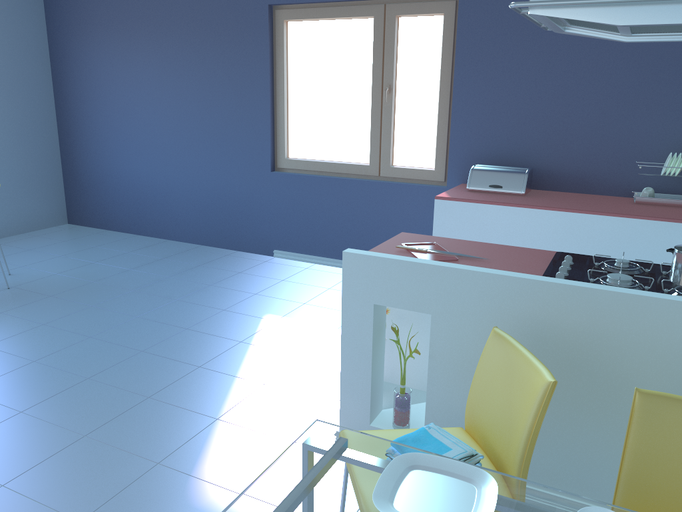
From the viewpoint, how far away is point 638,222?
3.13 meters

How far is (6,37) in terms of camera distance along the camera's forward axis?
5.22 m

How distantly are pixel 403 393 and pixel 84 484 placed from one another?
118cm

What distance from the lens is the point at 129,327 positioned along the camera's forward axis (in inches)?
137

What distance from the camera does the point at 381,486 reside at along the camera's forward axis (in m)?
1.16

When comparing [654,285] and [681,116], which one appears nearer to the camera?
[654,285]

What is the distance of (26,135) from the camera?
5.51 metres

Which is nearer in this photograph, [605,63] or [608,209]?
[608,209]

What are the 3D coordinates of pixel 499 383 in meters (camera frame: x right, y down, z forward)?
(0.44, 0.35, 1.63)

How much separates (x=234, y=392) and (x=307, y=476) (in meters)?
1.60

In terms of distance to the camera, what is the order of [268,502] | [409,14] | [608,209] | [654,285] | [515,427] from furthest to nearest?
[409,14], [608,209], [654,285], [515,427], [268,502]

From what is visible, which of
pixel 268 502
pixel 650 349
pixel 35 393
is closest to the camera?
pixel 268 502

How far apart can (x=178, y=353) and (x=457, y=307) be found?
1.74 metres

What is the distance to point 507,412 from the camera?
157 centimetres

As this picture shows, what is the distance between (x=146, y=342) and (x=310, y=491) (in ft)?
7.64

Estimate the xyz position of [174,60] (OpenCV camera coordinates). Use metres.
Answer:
(-1.41, -1.65, 4.98)

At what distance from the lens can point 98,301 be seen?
12.8 ft

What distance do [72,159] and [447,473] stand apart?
5584 millimetres

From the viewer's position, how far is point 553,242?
335 cm

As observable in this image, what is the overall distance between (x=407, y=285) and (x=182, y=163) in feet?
12.0

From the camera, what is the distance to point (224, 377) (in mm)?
2883

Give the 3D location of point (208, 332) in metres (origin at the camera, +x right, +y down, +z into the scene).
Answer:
(-0.77, 0.44, 3.42)

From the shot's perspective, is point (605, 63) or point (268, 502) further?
point (605, 63)
